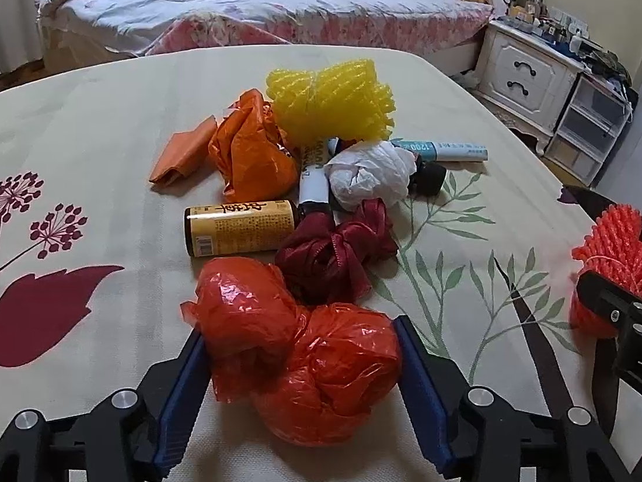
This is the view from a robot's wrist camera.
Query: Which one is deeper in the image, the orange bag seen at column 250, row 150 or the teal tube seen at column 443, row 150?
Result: teal tube
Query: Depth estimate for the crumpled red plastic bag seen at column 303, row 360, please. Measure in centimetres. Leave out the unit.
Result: 10.3
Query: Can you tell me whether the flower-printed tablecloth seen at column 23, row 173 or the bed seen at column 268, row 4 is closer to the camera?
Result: flower-printed tablecloth
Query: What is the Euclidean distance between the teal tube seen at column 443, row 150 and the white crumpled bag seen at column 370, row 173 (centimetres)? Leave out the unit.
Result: 9.2
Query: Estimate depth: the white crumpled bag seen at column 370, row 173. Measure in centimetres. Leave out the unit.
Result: 18.3
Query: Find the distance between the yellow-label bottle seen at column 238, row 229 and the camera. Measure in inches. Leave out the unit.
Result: 6.3
